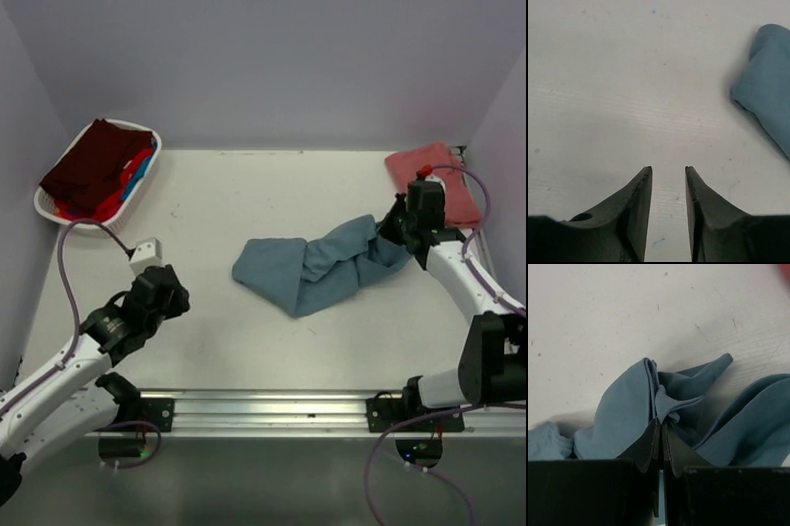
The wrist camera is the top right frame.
What's the distance to pixel <596, 70> from the camera position, in m? -> 0.246m
What's the distance to pixel <610, 165> from the camera position, in m? -> 0.244m
What's the distance to pixel <536, 119> from the camera position, in m? -> 0.231m
What's the distance to pixel <679, 259> from the camera position, in m? -> 0.257m
What's the distance to pixel <708, 84> from the camera position, in m? -> 0.275m
What's the distance to pixel <588, 161> from the camera position, in m? -> 0.239m
What is the direct line distance between pixel <708, 84> and pixel <588, 161>, in m? -> 0.167m
distance from camera to pixel <776, 109>, in m? -> 0.258m
